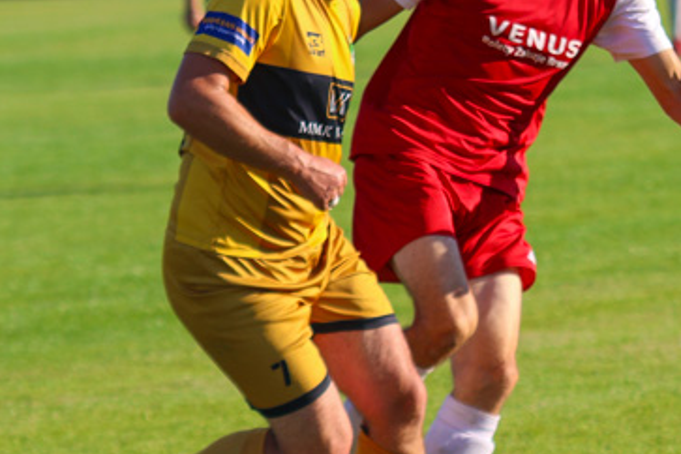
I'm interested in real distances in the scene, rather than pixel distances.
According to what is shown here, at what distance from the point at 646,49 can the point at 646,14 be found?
0.34ft

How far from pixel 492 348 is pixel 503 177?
0.49m

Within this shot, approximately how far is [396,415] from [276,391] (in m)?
0.34

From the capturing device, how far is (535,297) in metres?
9.00

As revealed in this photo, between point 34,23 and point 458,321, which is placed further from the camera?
point 34,23

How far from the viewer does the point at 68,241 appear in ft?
35.7

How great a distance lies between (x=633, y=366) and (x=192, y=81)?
3.41 m

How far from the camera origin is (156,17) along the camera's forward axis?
79.8 ft

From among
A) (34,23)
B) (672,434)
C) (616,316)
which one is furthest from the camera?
(34,23)

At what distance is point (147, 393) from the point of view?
776cm

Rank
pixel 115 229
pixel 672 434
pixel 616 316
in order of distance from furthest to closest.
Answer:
pixel 115 229
pixel 616 316
pixel 672 434

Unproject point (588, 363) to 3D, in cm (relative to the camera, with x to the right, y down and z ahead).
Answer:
(95, 52, 779)

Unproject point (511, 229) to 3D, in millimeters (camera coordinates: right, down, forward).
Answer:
(469, 8, 5607)

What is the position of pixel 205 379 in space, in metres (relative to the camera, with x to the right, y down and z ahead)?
(-0.52, 0.59, 7.94)

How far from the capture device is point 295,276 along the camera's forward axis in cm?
494

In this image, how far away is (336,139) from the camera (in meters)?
5.03

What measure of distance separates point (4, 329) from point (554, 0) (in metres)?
4.13

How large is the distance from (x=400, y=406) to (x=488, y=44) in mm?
1068

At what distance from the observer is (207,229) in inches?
192

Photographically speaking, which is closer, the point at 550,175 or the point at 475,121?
the point at 475,121

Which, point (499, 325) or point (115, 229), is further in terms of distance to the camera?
point (115, 229)

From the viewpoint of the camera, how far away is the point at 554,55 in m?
5.56

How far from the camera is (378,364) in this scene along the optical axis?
197 inches
